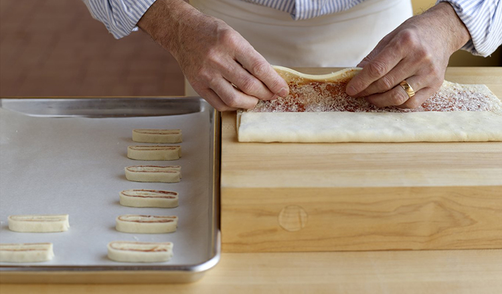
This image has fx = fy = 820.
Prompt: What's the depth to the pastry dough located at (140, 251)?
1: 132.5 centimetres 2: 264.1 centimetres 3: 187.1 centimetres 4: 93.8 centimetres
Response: 4

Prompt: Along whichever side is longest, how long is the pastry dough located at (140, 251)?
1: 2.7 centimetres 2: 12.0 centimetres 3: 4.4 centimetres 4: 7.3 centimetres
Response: 4

